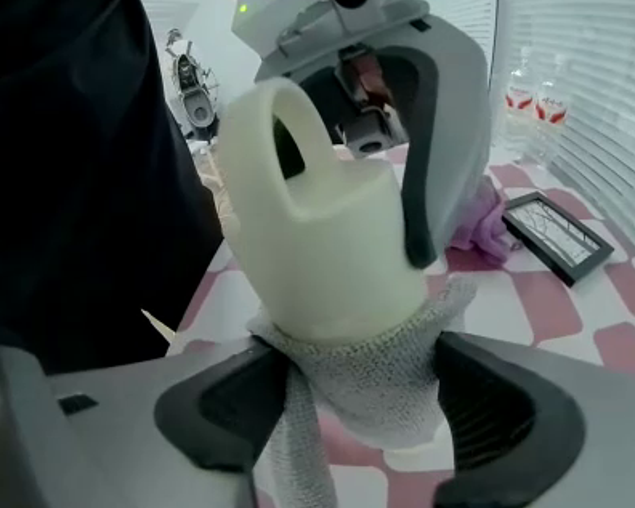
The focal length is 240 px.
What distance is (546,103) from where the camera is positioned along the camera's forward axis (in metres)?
0.251

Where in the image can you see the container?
(313, 234)

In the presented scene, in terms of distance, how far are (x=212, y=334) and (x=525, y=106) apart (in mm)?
606

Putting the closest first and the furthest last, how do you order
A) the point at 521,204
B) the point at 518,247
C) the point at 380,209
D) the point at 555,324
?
the point at 380,209 < the point at 555,324 < the point at 518,247 < the point at 521,204

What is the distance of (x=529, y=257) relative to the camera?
0.746 feet

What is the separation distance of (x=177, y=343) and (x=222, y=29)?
3483 mm

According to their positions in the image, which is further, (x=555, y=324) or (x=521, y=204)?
(x=521, y=204)

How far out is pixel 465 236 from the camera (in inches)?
9.13

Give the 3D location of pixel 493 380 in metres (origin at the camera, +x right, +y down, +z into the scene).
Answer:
(0.052, 0.042, 0.060)

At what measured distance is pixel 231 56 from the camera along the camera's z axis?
7.973 ft

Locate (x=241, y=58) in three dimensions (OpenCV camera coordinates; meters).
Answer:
(-1.075, -2.385, 2.473)

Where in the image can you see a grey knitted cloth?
(372,377)

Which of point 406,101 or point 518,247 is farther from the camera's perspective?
point 518,247

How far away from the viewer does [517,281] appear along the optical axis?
0.214 m

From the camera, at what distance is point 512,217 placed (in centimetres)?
26.0

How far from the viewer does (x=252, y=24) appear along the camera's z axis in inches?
3.91

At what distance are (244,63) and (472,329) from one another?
3568 millimetres

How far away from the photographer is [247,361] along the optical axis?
0.085m

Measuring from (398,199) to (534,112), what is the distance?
0.483 meters
